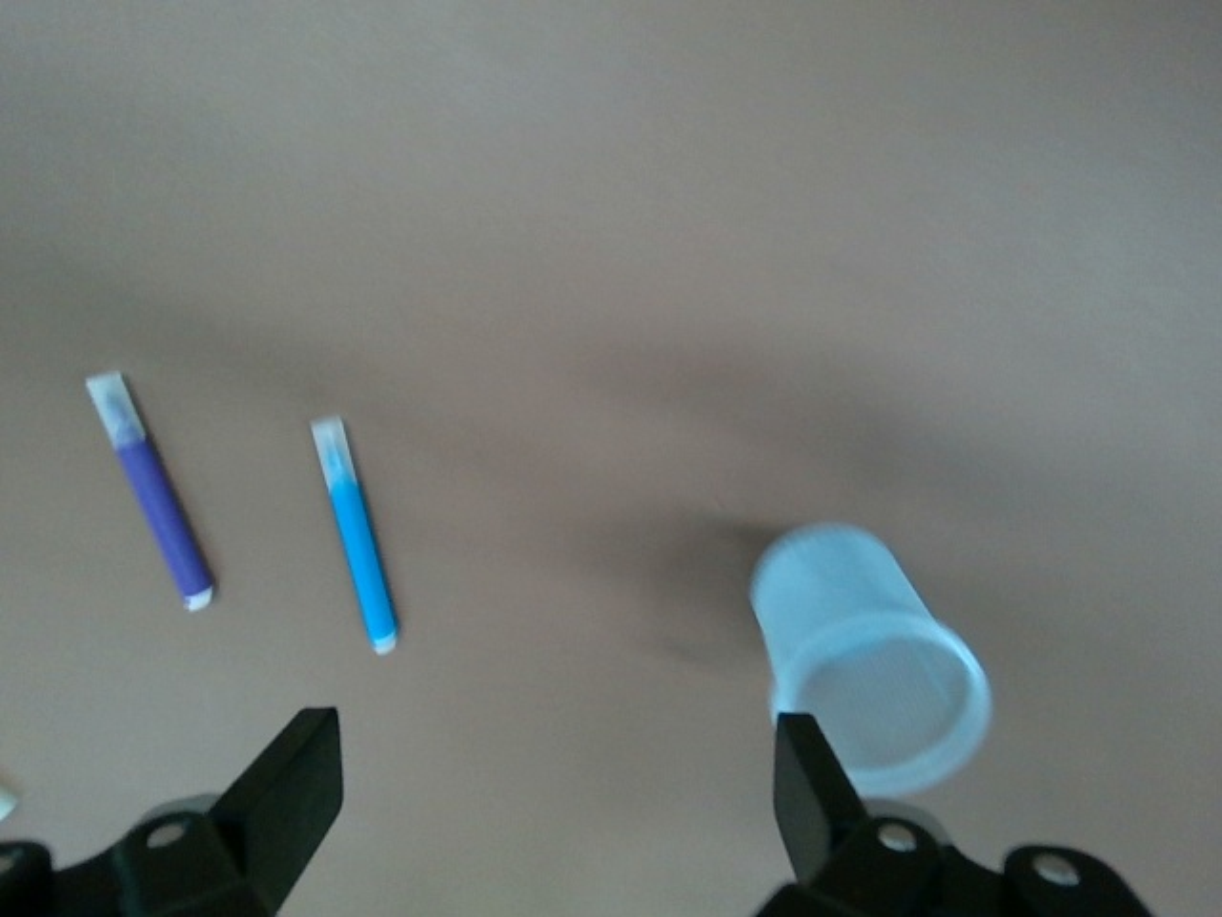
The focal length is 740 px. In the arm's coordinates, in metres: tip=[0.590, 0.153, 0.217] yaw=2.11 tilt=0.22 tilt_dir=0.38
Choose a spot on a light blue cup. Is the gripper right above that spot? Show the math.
Light blue cup: at (808, 581)
Spot straight below the gripper: (604, 433)
Error right in the image: about 0.099 m
Error up in the image: about -0.063 m
Image right, in the arm's axes = (cos(yaw), sin(yaw)) = (cos(2.11), sin(2.11)) = (-0.513, 0.858)
Image up, in the arm's axes = (-sin(yaw), cos(yaw)) = (-0.858, -0.513)
Move = error right * image right + error up * image up = 0.099 * (-0.513, 0.858) + (-0.063) * (-0.858, -0.513) = (0.003, 0.117) m
Goal = tip + move = (0.590, 0.153) + (0.003, 0.117) = (0.593, 0.270) m
Length of the move = sqrt(0.003^2 + 0.117^2) = 0.117 m
Lined up (within 0.02 m)? 0.117 >= 0.02, so no
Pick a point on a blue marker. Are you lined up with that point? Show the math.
Blue marker: at (329, 430)
Spot straight below the gripper: (604, 433)
Error right in the image: about -0.141 m
Error up in the image: about 0.003 m
Image right, in the arm's axes = (cos(yaw), sin(yaw)) = (cos(2.11), sin(2.11)) = (-0.513, 0.858)
Image up, in the arm's axes = (-sin(yaw), cos(yaw)) = (-0.858, -0.513)
Move = error right * image right + error up * image up = -0.141 * (-0.513, 0.858) + 0.003 * (-0.858, -0.513) = (0.070, -0.123) m
Goal = tip + move = (0.590, 0.153) + (0.070, -0.123) = (0.660, 0.030) m
Length of the move = sqrt(0.070^2 + (-0.123)^2) = 0.142 m
Lined up (within 0.02 m)? 0.142 >= 0.02, so no
